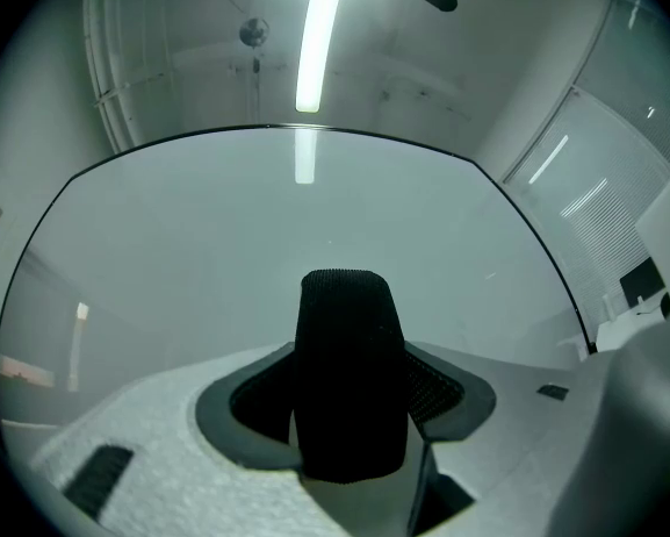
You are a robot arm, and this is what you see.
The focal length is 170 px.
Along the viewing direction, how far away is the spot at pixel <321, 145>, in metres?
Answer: 0.236 m
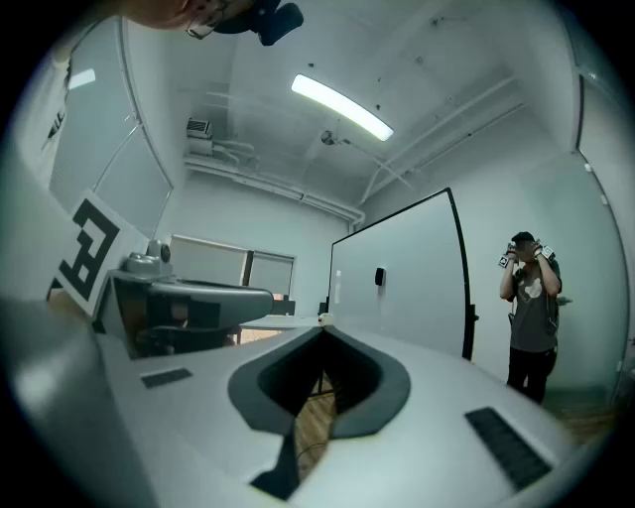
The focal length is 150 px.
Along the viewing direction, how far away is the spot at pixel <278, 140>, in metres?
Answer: 2.015 m
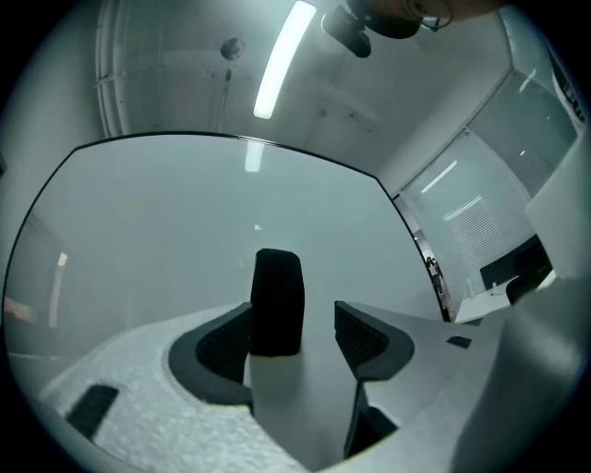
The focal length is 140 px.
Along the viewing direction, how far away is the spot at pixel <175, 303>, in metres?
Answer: 0.113 m
